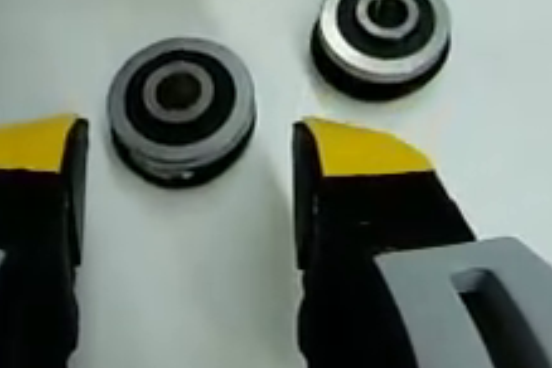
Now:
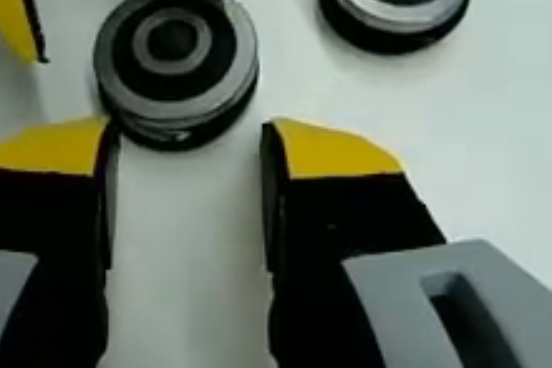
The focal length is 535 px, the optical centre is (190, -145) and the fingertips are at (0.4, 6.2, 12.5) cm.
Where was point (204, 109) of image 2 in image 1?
[208, 152]
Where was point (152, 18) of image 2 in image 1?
[160, 71]
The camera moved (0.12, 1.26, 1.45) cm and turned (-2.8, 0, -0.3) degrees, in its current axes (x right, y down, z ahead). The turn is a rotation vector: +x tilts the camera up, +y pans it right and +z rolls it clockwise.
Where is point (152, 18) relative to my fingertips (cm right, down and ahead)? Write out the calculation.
Same point in image 1: (160, 71)
Lens distortion: too large to triangulate
Depth ≈ 13.3 cm
Right of the camera ≈ -1.0 cm
Down from the camera ≈ 4.2 cm
From the fingertips = (right, down, depth) − fingertips = (-1.0, 4.2, 13.3) − (0.4, 6.2, 12.5) = (-1.4, -2.0, 0.8) cm
Is that point where the fingertips would close? no
